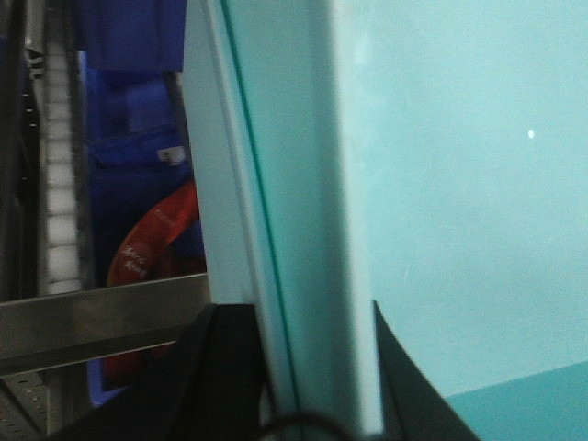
What is the depth separation between the spot at pixel x=344, y=398 and the spot at pixel x=400, y=125, the farther of the two? In inches, please. Roughly is fine.
Roughly 4 inches farther from the camera.
is the spot at pixel x=556, y=194 nearer to camera compared to the spot at pixel x=124, y=425
no
I'm wondering how far the spot at pixel x=556, y=194 is from the spot at pixel x=450, y=367. In inches, please. Roughly is fine.
Roughly 4 inches.
